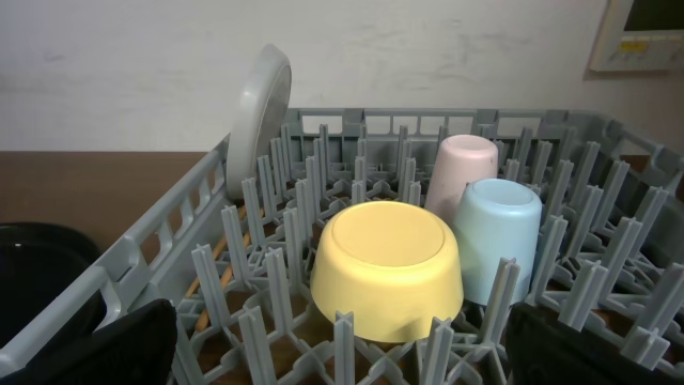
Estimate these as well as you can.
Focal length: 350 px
Give the depth of the bowl at <387, 266> relative to the camera. Round it.
Answer: About 0.22 m
What's the distance between point <171, 297> and point <278, 175>? Round it.
Answer: About 0.22 m
Where in the image do you see a plate, and how far from the camera (in meters)?
Answer: <257, 118>, 0.34 m
I want to know how far point <202, 259> is from the camera. Round it.
Answer: About 0.24 m
